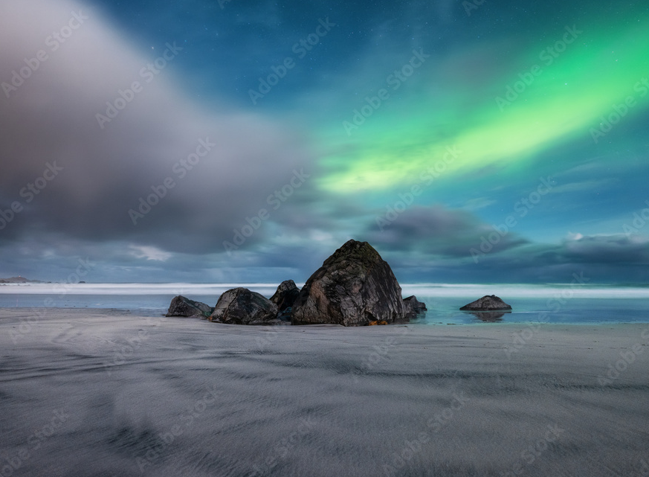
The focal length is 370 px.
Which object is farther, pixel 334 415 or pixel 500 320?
pixel 500 320

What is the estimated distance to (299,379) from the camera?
2.66 metres

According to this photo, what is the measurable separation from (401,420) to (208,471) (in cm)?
93

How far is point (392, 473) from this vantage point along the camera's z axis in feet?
4.37

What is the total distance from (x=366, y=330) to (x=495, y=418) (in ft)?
15.3

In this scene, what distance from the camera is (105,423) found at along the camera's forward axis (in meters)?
1.85

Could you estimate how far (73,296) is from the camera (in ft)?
76.1

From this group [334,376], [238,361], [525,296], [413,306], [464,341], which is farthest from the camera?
[525,296]

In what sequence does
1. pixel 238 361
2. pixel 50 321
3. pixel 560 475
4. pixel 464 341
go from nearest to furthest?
pixel 560 475 < pixel 238 361 < pixel 464 341 < pixel 50 321

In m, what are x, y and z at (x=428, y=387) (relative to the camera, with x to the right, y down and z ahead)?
(0.70, 1.00, 2.43)

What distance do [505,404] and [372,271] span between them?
6.54m

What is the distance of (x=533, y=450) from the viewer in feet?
4.84

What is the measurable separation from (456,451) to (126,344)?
400 cm

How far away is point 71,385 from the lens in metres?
2.53

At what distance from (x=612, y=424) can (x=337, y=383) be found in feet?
5.06

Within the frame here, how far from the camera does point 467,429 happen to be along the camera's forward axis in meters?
1.70

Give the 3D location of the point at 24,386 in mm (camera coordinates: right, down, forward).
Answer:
(-2006, 999, 2509)

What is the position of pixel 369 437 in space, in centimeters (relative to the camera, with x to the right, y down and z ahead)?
(20, 89, 162)

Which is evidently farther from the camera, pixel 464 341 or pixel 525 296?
pixel 525 296

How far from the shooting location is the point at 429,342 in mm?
4541

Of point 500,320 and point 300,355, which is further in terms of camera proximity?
point 500,320

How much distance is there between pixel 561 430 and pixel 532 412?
0.24 m

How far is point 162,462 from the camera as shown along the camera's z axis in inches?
56.4
